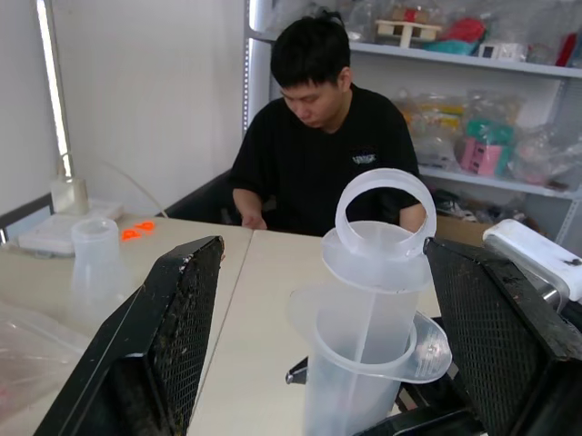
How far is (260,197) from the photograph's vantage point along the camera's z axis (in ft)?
3.555

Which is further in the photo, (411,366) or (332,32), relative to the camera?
(332,32)

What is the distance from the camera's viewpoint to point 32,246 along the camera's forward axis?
56.4cm

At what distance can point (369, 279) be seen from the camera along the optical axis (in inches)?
4.81

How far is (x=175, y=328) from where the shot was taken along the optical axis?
0.068 m

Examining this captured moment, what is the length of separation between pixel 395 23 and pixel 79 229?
143.9 cm

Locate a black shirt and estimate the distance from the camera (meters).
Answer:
(318, 154), 0.994 meters

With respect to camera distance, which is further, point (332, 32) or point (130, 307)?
point (332, 32)

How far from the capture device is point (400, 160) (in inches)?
38.66

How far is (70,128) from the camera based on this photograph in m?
0.914

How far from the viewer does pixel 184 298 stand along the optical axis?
73 millimetres

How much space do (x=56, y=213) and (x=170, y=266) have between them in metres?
0.690

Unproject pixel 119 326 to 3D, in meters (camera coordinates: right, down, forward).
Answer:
(-0.030, 0.018, 0.063)

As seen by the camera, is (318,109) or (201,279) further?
(318,109)

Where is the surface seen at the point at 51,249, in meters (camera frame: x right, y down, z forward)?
(-0.374, 0.044, 0.561)

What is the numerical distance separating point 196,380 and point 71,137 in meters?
1.034

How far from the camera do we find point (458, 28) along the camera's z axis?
1.428 metres

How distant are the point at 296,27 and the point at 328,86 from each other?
14.7 cm
